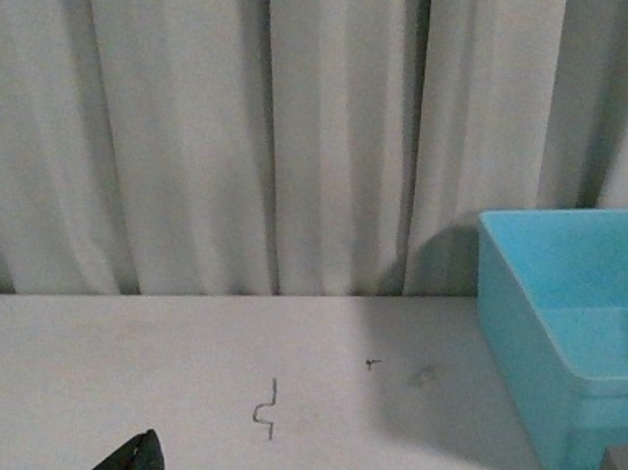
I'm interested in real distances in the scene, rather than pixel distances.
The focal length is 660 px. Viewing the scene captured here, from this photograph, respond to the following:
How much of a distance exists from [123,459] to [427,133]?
1.590 ft

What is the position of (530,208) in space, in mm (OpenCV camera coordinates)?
(194, -23, 581)

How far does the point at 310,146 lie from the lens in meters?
0.554

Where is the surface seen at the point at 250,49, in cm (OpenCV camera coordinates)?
(-4.9, -14.4, 53.3)

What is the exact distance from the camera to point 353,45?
520 mm

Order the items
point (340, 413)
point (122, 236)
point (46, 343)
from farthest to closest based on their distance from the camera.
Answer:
point (122, 236), point (46, 343), point (340, 413)

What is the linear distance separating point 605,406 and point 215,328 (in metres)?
0.345

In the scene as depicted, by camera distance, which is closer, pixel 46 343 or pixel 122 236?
pixel 46 343

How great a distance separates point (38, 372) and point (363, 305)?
28.8 cm

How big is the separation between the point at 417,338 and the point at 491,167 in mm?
160

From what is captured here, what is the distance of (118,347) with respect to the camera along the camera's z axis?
56.6 centimetres

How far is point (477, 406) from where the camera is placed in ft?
1.592

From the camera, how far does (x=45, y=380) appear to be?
529 millimetres

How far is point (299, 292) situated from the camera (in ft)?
2.084

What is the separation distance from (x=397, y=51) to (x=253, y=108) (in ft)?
0.412

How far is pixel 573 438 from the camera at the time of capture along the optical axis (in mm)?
378

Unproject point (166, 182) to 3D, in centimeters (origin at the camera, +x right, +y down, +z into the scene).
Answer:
(-12.5, -4.4, 57.7)

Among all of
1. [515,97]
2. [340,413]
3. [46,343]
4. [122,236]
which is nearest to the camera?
[340,413]

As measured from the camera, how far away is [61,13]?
1.737 ft

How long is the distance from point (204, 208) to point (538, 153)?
0.293 m

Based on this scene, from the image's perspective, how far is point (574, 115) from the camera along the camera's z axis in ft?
1.828

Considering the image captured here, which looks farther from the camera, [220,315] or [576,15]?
[220,315]

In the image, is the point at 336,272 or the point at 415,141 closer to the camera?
the point at 415,141
